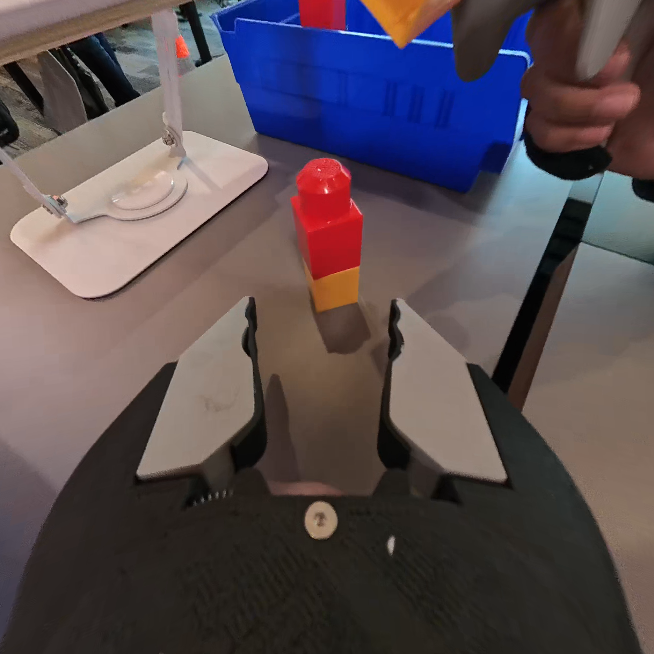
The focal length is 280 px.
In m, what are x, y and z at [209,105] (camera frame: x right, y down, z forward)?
(-0.167, -0.314, 0.392)

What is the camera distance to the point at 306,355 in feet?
0.626

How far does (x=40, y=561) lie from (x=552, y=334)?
0.246 metres

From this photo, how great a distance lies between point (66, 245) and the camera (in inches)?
10.00

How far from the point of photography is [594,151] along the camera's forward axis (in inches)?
6.20

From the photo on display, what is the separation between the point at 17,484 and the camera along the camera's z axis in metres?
0.159

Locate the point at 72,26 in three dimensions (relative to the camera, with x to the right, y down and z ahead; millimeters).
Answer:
(-137, -161, 147)

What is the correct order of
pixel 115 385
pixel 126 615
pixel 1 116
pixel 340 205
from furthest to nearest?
pixel 1 116
pixel 115 385
pixel 340 205
pixel 126 615

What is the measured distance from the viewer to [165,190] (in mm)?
276

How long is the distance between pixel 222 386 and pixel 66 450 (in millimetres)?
163

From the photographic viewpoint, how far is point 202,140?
335 mm

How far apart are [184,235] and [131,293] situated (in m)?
0.069

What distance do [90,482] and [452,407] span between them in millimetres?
86

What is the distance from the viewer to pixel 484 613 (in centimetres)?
4.1

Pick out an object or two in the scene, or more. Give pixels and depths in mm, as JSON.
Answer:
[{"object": "blue bin", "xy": [380, 97], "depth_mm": 236}, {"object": "grey worktop", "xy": [170, 333], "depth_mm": 205}]

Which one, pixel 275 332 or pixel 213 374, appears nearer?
pixel 213 374

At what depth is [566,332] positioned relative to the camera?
189 millimetres

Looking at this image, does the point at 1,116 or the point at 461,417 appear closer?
the point at 461,417
